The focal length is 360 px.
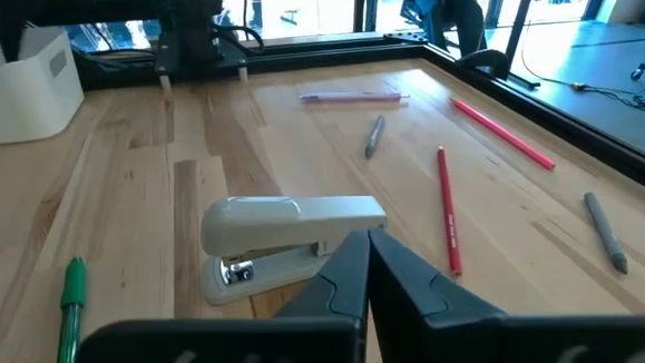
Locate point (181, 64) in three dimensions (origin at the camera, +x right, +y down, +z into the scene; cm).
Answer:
(-19.8, -16.5, 51.1)

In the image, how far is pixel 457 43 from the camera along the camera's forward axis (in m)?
2.94

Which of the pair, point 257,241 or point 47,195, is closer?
point 257,241

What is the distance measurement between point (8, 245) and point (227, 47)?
15.59 inches

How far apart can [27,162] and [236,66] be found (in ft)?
0.90

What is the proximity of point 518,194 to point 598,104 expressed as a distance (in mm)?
2905

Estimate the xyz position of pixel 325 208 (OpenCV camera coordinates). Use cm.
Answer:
(0.2, 1.7, 23.1)

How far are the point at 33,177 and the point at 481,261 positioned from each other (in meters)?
0.39

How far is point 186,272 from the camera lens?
0.24 m

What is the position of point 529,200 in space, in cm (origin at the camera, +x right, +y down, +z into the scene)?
(17.9, 1.7, 30.4)

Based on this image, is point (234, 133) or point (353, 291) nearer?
point (353, 291)

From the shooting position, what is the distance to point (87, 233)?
0.900ft

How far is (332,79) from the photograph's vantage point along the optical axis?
21.20 inches

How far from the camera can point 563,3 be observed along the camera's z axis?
386.8 centimetres

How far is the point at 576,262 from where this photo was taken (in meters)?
0.25

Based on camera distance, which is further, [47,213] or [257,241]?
[47,213]

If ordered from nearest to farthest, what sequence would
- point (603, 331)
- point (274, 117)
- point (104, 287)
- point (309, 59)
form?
point (603, 331), point (104, 287), point (274, 117), point (309, 59)

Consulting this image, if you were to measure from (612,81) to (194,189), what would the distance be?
3.59 m

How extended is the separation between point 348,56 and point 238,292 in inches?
18.44

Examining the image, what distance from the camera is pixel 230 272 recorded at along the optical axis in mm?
230

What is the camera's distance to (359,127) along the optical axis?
0.41m

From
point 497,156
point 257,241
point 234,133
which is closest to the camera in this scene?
point 257,241

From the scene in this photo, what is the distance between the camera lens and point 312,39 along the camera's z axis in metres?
0.65
